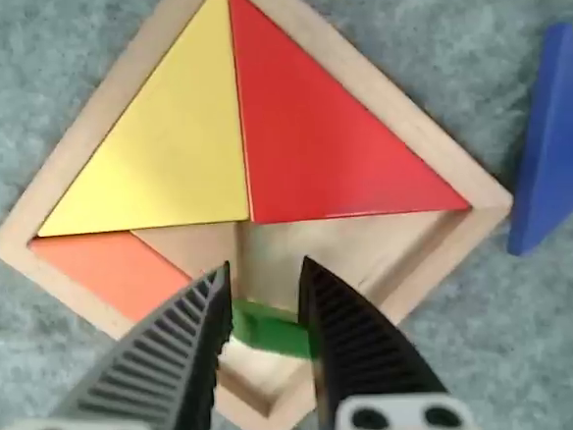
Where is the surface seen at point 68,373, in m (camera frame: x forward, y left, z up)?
(0.159, 0.079, -0.057)

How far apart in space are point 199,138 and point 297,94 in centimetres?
3.1

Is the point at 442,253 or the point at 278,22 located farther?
the point at 442,253

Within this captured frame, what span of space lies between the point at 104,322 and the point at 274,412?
6.8 centimetres

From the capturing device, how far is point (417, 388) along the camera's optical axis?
83 mm

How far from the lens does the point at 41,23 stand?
0.124 m

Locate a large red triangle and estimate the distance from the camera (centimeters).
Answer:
[319, 142], 13.3 centimeters

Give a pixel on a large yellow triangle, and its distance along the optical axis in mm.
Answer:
(172, 142), 130 mm

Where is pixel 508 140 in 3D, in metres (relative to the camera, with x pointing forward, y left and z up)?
(0.145, -0.070, 0.023)

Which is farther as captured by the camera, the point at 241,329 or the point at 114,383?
the point at 241,329

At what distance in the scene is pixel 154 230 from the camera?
142 millimetres

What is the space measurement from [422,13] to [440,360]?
11.9cm

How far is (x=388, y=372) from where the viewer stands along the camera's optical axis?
0.087 meters

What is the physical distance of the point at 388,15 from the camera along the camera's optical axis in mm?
130

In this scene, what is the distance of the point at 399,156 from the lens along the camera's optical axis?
136 mm

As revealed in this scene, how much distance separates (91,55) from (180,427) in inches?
4.06

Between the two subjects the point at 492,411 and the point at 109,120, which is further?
the point at 492,411

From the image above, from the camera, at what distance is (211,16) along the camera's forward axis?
119mm

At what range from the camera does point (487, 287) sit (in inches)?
6.24
